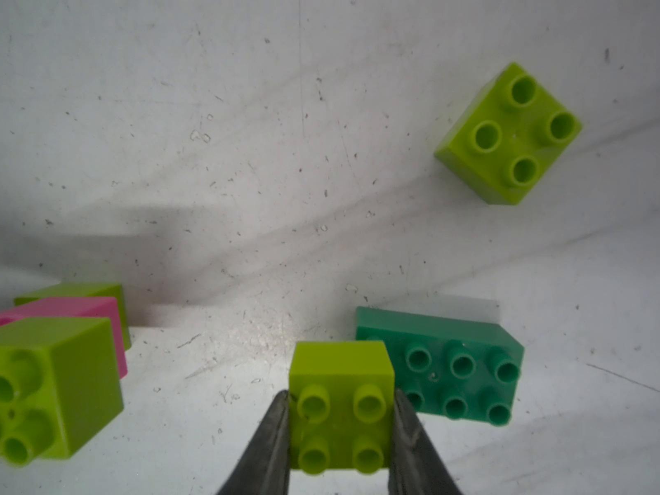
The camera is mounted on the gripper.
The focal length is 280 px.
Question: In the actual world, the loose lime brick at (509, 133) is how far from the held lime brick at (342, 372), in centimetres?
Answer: 9.0

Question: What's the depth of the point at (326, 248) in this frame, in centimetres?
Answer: 12.1

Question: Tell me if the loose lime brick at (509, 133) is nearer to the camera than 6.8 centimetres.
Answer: No.

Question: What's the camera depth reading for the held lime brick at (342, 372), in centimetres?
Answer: 8.1

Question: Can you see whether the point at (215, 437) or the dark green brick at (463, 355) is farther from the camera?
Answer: point at (215, 437)

